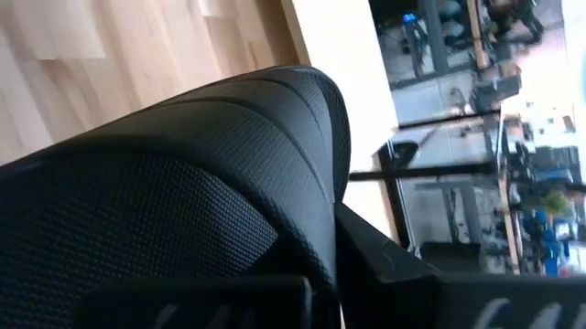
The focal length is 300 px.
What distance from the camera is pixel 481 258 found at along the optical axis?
3159mm

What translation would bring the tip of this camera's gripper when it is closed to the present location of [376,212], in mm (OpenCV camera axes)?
(118, 59, 381)

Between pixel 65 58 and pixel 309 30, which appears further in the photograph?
pixel 309 30

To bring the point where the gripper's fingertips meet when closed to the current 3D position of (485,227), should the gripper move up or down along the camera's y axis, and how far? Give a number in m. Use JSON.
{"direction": "down", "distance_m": 0.694}

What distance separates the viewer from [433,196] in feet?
11.871

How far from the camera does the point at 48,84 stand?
0.161 m

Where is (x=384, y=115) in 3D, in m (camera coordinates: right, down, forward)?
(0.125, -0.074, 0.438)

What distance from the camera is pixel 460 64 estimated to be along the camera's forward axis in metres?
3.022

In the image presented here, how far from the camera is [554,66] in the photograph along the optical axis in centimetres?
329.9

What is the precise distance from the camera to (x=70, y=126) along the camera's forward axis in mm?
167

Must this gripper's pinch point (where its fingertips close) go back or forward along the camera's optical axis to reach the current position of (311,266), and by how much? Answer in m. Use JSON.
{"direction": "back", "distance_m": 0.046}

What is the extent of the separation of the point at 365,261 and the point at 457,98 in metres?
4.407

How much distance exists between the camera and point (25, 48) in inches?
6.09

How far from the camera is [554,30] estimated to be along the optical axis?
321.4 cm

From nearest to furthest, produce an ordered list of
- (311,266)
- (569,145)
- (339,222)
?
(311,266)
(339,222)
(569,145)

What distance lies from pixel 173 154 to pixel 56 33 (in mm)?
170

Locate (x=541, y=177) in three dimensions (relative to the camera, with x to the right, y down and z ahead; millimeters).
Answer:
(2714, 138, 3288)

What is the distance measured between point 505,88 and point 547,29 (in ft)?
2.245

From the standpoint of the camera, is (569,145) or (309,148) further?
(569,145)

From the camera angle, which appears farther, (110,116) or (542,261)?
(542,261)

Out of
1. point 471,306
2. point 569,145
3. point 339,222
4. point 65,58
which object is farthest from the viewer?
point 569,145

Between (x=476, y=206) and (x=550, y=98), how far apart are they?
148.7 cm

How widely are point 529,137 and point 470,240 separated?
1.387 metres

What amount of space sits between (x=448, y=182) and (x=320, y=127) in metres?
3.919

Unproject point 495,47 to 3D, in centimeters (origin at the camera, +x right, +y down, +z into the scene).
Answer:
(220.4, -132.1, 329.4)

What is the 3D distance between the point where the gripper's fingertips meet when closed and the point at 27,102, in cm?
16.7

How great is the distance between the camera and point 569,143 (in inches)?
126.91
